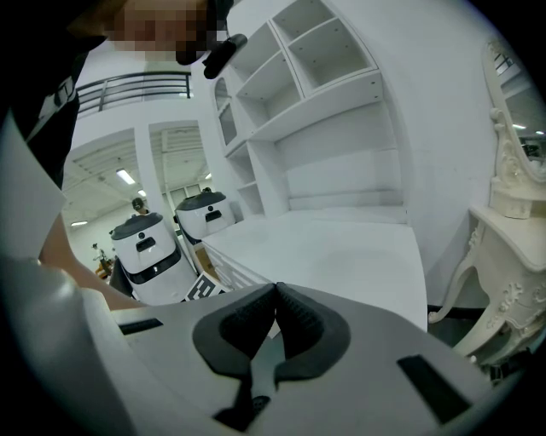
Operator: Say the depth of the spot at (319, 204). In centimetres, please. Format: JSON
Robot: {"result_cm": 78.8}
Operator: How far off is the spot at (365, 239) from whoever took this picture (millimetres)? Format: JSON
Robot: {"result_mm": 350}
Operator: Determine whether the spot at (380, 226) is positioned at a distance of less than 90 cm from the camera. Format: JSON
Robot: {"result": true}
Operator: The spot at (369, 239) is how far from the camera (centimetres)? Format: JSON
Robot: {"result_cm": 34.2}
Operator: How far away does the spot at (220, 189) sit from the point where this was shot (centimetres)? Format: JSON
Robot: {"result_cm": 177.1}
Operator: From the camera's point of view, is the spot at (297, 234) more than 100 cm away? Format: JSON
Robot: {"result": false}
